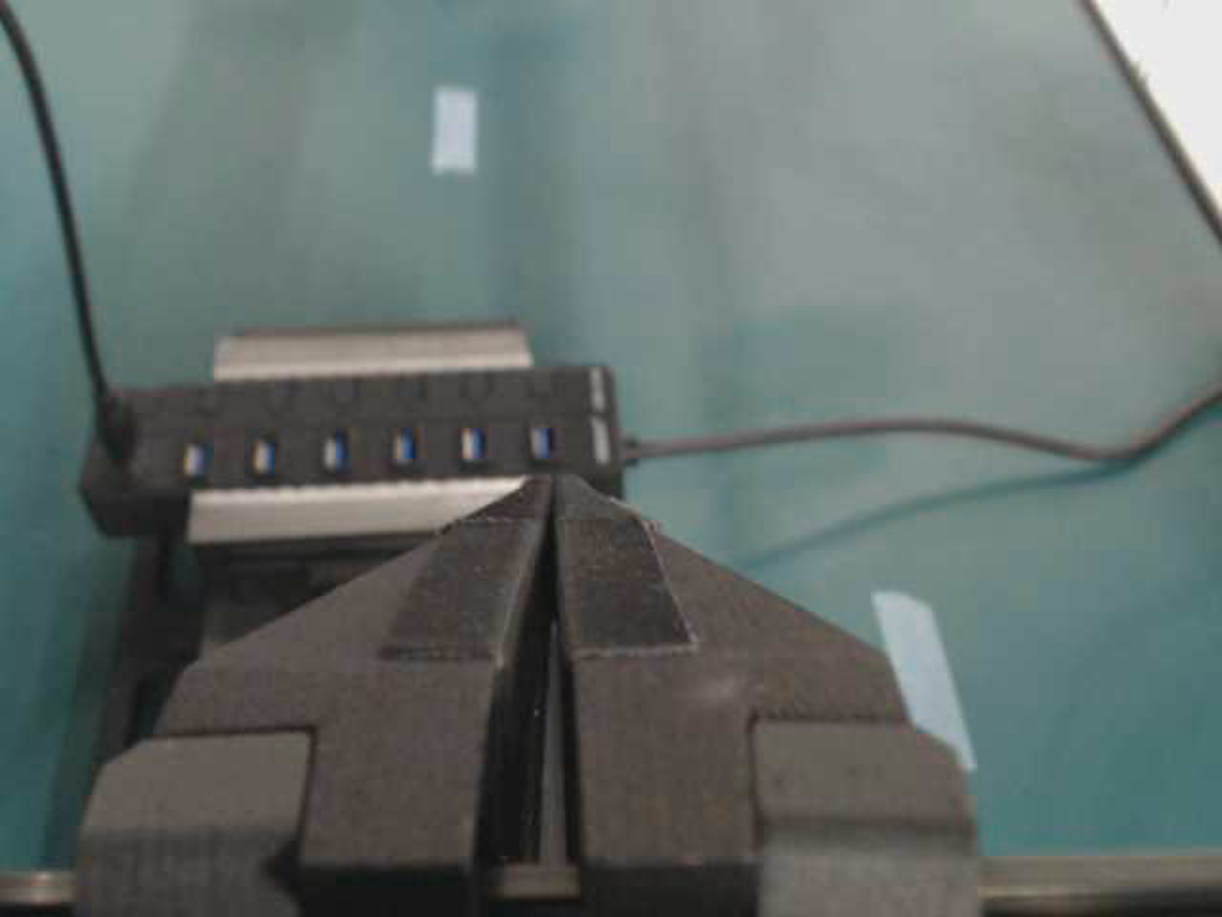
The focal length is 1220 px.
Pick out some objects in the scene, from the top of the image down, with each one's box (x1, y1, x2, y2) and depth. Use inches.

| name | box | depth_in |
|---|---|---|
| white tape piece | [432, 86, 477, 174] | 22.8 |
| black USB hub | [82, 367, 622, 537] | 15.0 |
| white tape piece | [873, 592, 976, 772] | 15.7 |

